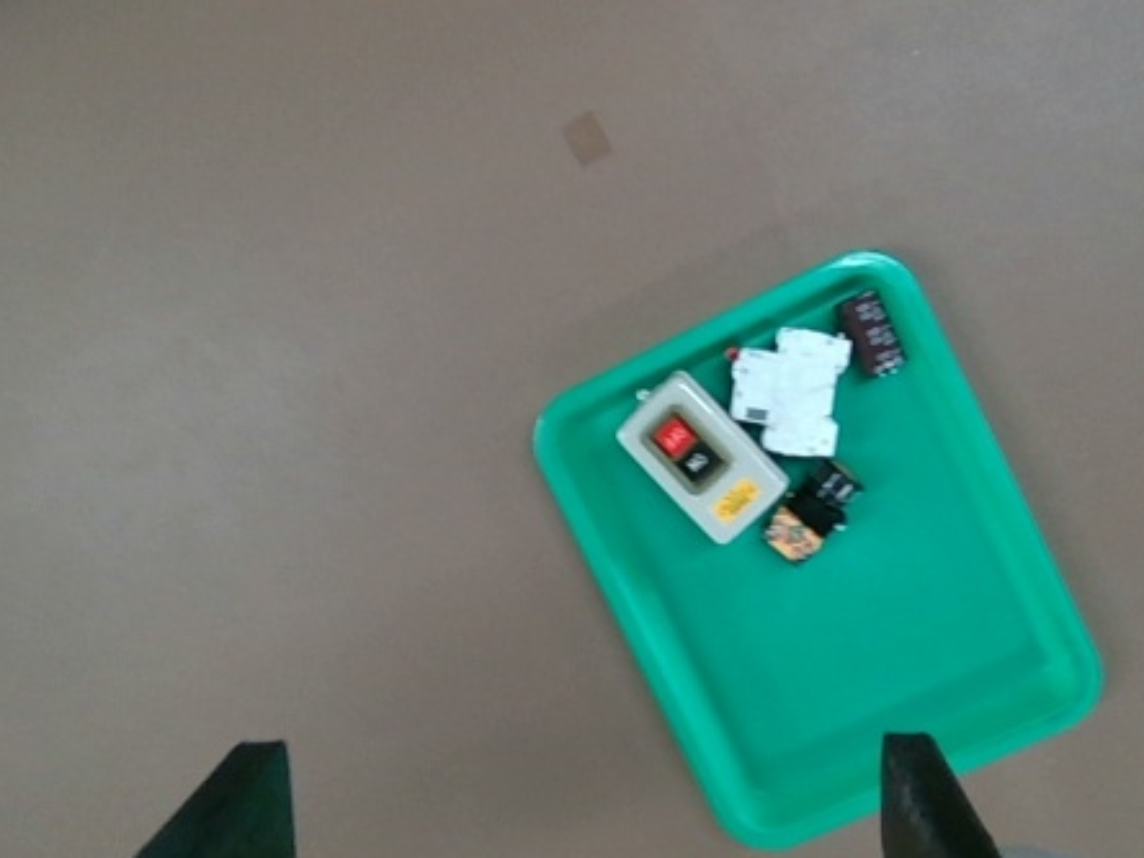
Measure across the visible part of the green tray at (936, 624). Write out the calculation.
True span ≈ 26.5 cm
Edges: (635, 649), (1006, 464)
Apparent span = √((1006 - 635)² + (649 - 464)²) = 415 px
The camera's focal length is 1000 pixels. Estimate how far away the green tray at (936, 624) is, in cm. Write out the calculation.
Depth = focal length × true span / apparent span = 1000 × 26.5 / 415 = 63.9 cm
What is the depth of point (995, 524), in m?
0.64
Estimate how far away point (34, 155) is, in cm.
67.7
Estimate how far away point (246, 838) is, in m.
0.13
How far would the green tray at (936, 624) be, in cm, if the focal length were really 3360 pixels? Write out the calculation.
Depth = focal length × true span / apparent span = 3360 × 26.5 / 415 = 214.6 cm
